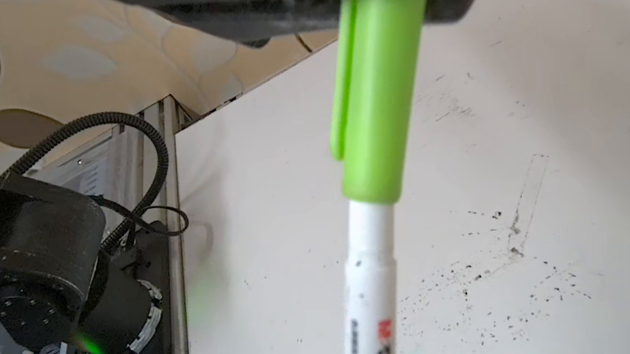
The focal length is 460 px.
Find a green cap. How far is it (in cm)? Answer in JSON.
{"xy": [380, 15], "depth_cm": 7.5}
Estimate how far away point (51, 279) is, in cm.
28.6
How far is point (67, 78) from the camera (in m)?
0.561
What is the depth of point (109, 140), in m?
0.598
